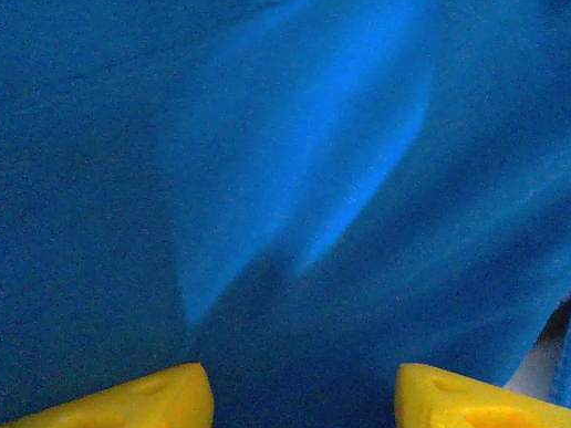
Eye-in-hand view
Please tell me the depth of the jacket at [300, 160] as seen from the camera. A rough figure will do.
Answer: 9 cm
Please compute the straight-line distance between the jacket at [300, 160] and pixel [236, 22]. A rough figure will do.
Answer: 3 cm
Distance of pixel [53, 176] from the lens? A rough figure will do.
Answer: 8 cm
